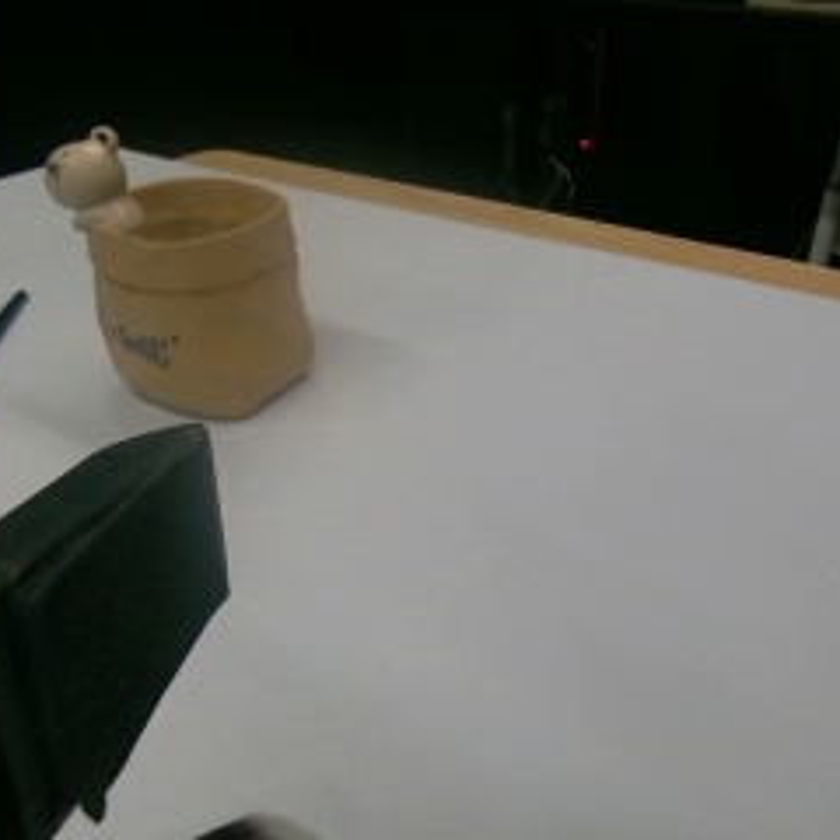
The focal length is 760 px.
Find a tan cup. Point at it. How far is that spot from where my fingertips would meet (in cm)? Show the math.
Where the fingertips would meet: at (583, 464), depth ≈ 11.2 cm
Tan cup: at (201, 320), depth ≈ 28.0 cm
Forward = object depth - fingertip depth = 28.0 - 11.2 = 16.8 cm
Right of the fingertips ≈ -12.8 cm
Down from the fingertips ≈ -4.3 cm
Distance = sqrt(forward^2 + right^2 + down^2) = sqrt(16.8^2 + (-12.8)^2 + (-4.3)^2) = 21.6 cm
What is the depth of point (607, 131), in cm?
193.7
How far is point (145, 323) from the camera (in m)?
0.283
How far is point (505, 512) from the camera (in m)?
0.264
